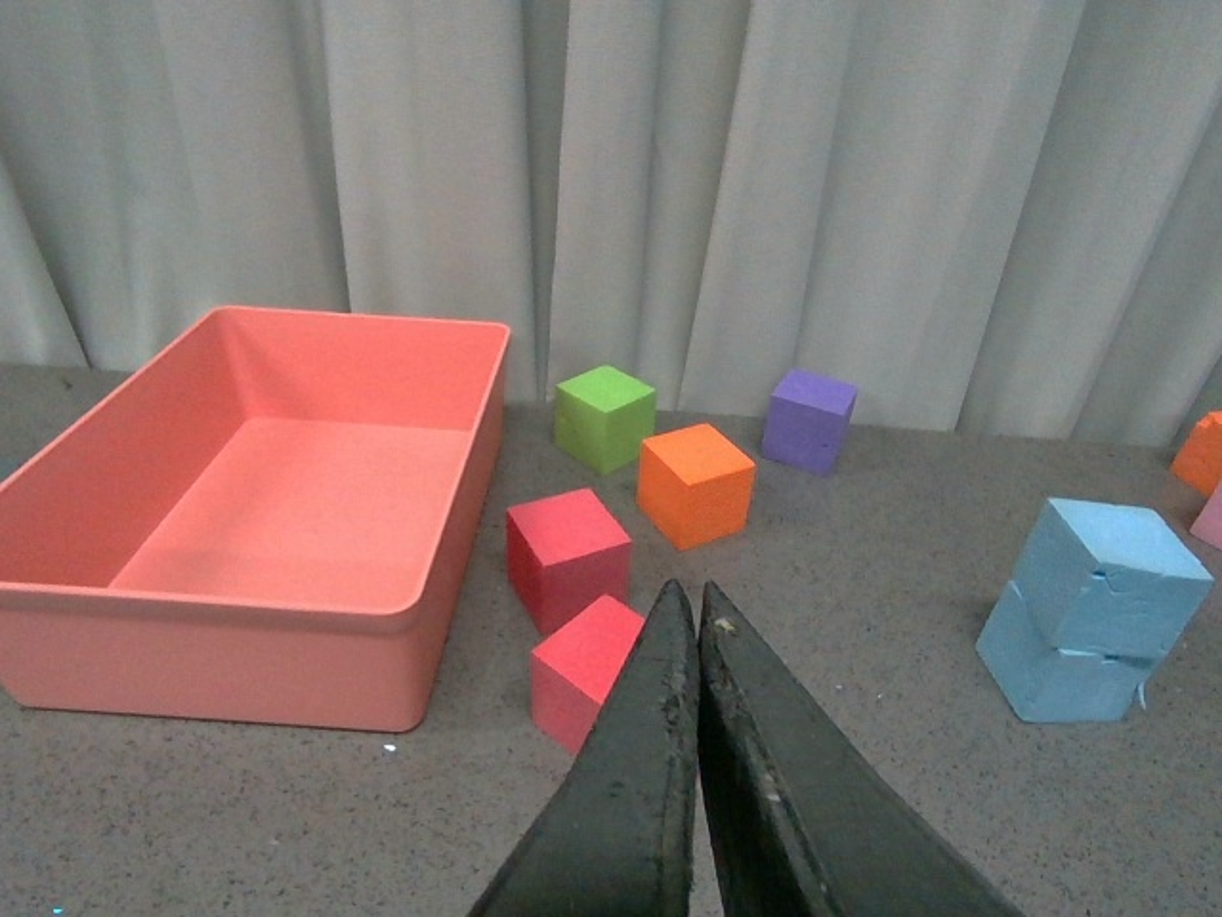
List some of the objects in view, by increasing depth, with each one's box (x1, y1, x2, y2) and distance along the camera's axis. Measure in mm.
light blue cube: [1012, 499, 1212, 659], 377 mm
pink cube: [531, 596, 643, 755], 377 mm
light blue cube: [978, 583, 1159, 724], 420 mm
pink cube: [506, 489, 632, 636], 449 mm
orange cube: [638, 424, 756, 550], 518 mm
pink plastic bin: [0, 306, 510, 732], 551 mm
green cube: [556, 365, 657, 474], 595 mm
gray curtain: [0, 0, 1222, 445], 604 mm
pink cube: [1190, 487, 1222, 550], 605 mm
purple cube: [762, 369, 857, 476], 630 mm
orange cube: [1170, 411, 1222, 497], 672 mm

